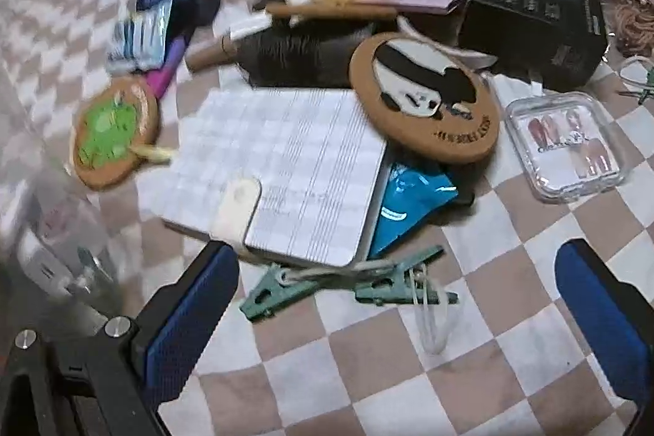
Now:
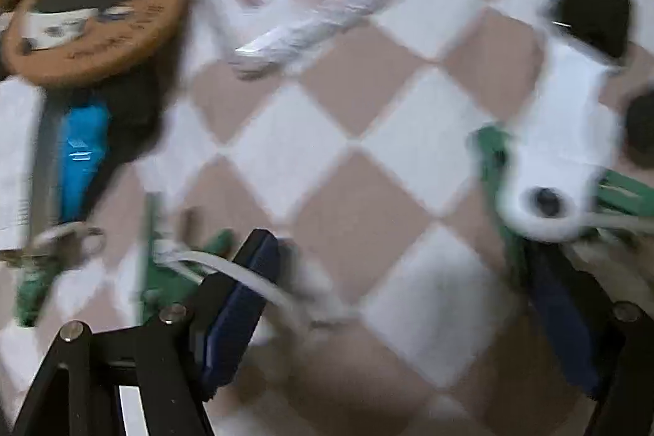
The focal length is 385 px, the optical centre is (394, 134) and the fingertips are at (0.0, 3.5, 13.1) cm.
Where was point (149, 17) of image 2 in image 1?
[485, 127]
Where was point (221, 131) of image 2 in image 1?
[522, 231]
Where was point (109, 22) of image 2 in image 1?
[458, 116]
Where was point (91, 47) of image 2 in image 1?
[454, 135]
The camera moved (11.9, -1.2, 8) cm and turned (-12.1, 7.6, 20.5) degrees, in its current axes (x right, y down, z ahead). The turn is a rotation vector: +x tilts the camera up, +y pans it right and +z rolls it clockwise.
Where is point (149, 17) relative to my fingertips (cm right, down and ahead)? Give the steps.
Same point in image 1: (485, 127)
Lens distortion: too large to triangulate
Estimated depth ≈ 13.7 cm
Right of the camera ≈ -10.6 cm
Down from the camera ≈ -5.1 cm
Offset = (right, down, depth) − fingertips = (-10.6, -5.1, 13.7) − (0.0, 3.5, 13.1) = (-10.6, -8.6, 0.6) cm
Between the fingers? no
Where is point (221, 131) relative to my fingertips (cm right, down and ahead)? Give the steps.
Same point in image 1: (522, 231)
Lens distortion: too large to triangulate
Estimated depth ≈ 13.8 cm
Right of the camera ≈ -6.7 cm
Down from the camera ≈ -0.1 cm
Offset = (right, down, depth) − fingertips = (-6.7, -0.1, 13.8) − (0.0, 3.5, 13.1) = (-6.7, -3.6, 0.7) cm
Between the fingers? no
